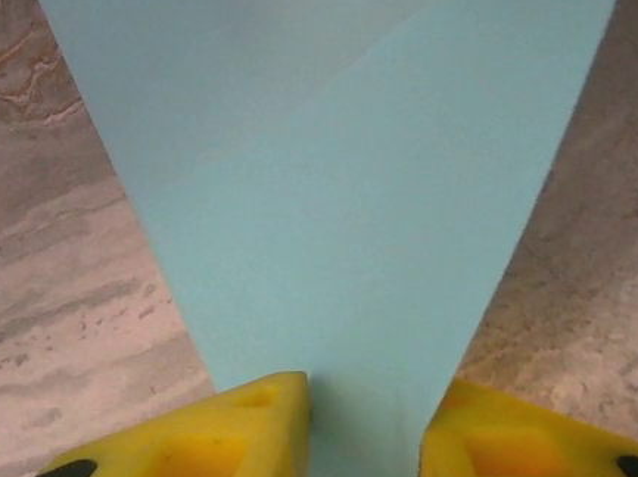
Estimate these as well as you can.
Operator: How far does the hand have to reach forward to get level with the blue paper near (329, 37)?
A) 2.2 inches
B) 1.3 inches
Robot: B
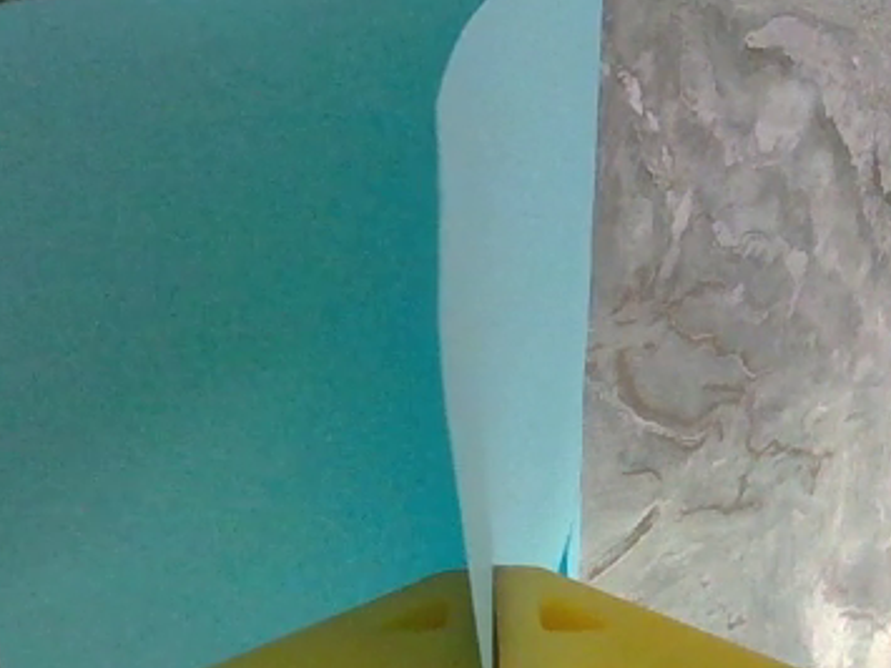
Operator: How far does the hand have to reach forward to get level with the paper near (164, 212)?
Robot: 0.7 inches
